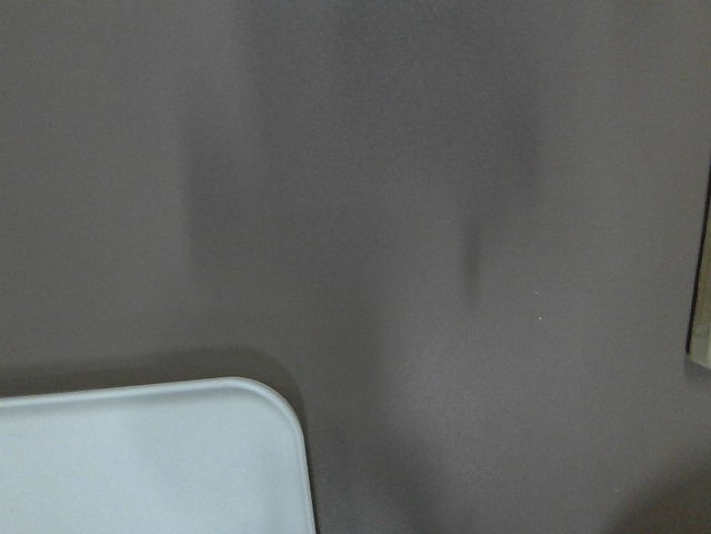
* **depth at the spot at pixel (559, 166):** 23 centimeters
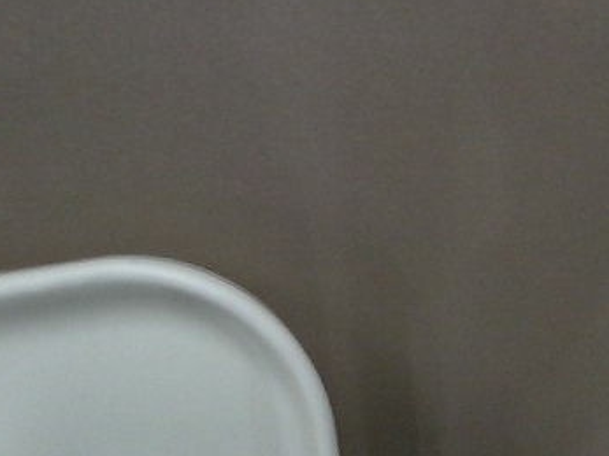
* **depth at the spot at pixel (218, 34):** 14 centimeters
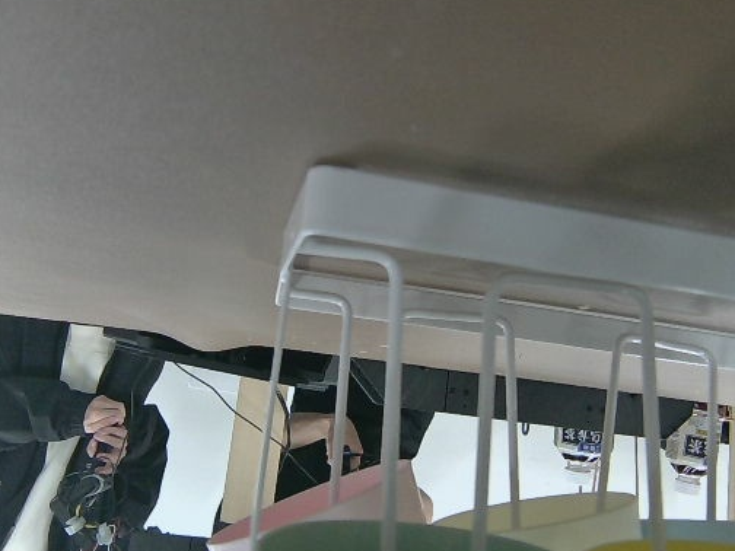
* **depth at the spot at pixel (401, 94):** 11 centimeters
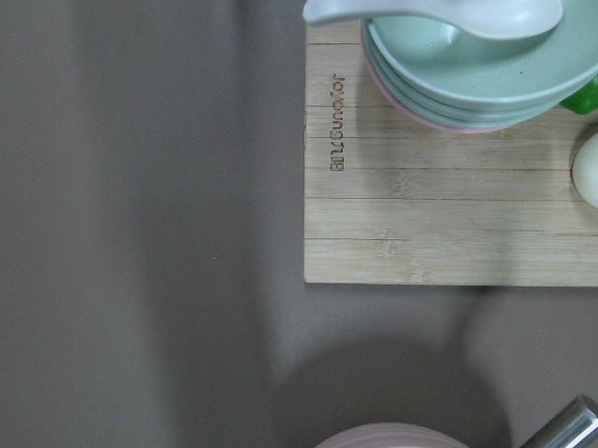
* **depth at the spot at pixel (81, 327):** 37 centimeters
